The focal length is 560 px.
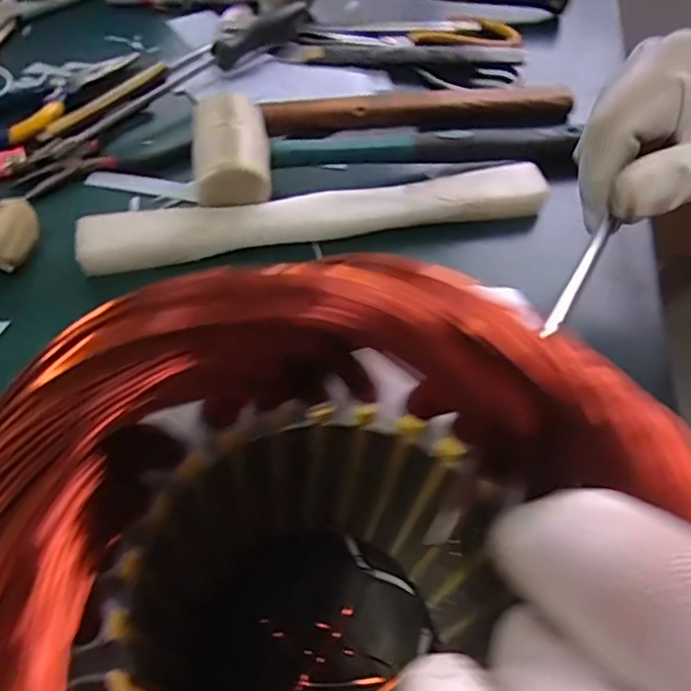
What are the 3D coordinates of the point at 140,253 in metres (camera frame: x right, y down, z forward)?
(-0.123, -0.055, 0.335)

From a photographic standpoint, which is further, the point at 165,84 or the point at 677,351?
the point at 677,351

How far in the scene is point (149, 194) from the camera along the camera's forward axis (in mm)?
382

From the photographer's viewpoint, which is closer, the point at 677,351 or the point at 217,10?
the point at 217,10

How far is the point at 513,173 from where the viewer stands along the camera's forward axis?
0.377 meters

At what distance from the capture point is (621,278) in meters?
0.352

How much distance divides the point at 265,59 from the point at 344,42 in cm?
7.0

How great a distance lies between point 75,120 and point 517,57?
356mm

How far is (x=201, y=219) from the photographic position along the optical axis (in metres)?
0.344

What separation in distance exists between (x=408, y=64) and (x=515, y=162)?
0.159 m

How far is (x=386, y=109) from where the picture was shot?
42.0 cm

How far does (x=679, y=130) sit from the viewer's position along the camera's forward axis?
23.0 centimetres

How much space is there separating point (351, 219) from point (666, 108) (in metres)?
0.181

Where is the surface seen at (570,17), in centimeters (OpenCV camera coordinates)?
(21.8, -31.8, 54.3)

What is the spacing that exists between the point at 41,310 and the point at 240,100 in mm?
182

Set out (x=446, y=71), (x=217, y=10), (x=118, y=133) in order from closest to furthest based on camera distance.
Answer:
(x=118, y=133), (x=446, y=71), (x=217, y=10)

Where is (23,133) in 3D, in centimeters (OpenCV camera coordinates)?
(-22.8, -15.0, 39.6)

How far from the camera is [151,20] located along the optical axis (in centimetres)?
51.3

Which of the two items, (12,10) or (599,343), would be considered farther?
(12,10)

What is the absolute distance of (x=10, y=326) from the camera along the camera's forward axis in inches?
12.51

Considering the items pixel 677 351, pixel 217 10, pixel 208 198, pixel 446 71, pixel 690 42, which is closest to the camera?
pixel 690 42

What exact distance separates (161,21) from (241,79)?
125 millimetres

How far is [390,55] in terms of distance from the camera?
0.477m
